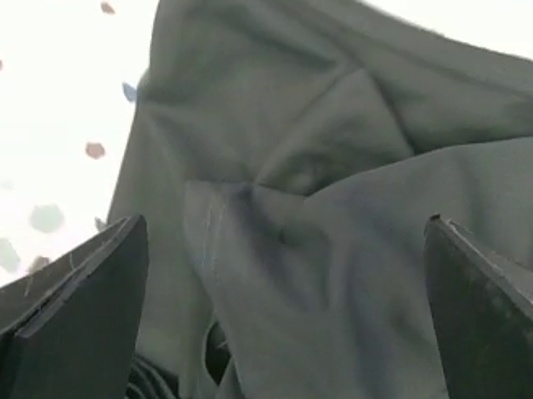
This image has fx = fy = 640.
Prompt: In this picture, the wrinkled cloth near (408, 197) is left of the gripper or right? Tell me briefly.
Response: Right, as far as I can tell.

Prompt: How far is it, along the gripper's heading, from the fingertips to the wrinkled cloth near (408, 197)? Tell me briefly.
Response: 0.053 m along the approach axis.

